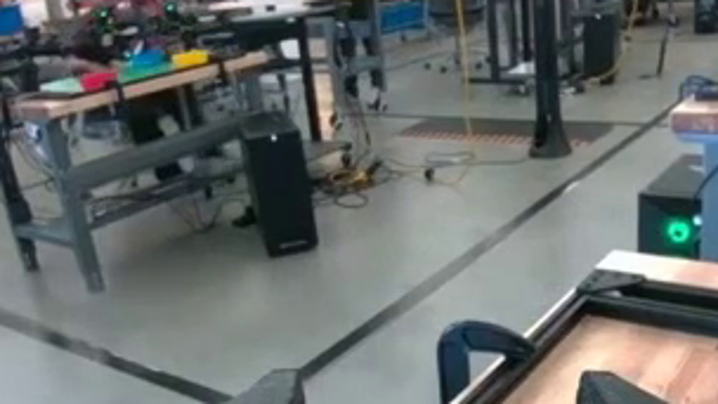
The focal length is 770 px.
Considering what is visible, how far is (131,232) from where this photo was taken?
13.923 ft

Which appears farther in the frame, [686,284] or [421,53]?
[421,53]

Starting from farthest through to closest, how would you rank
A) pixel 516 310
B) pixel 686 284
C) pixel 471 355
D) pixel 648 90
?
pixel 648 90 → pixel 516 310 → pixel 686 284 → pixel 471 355

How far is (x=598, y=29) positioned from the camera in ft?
19.835

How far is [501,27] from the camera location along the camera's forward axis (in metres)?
6.313

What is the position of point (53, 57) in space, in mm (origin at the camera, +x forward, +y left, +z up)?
(3644, 1413, 658)

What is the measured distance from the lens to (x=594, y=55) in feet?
19.998

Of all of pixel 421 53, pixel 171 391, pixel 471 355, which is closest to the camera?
pixel 471 355

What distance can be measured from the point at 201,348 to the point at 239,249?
99.8 centimetres

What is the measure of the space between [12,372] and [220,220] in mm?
1574

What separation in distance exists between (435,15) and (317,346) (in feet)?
13.847

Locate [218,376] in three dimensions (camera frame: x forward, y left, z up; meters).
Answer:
(2.637, 0.490, -0.611)

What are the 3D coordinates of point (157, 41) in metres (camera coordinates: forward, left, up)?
(3.723, 0.951, 0.749)

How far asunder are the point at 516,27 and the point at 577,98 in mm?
749

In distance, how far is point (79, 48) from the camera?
11.795 ft

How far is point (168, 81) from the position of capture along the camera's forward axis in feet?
11.180

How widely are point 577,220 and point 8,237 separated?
3188mm

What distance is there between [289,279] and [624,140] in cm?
248.2

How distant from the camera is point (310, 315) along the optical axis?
118.05 inches

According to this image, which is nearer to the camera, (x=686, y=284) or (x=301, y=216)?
(x=686, y=284)

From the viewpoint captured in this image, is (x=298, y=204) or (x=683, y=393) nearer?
(x=683, y=393)

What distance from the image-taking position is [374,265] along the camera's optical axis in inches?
133.23

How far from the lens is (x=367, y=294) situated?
3.119 meters
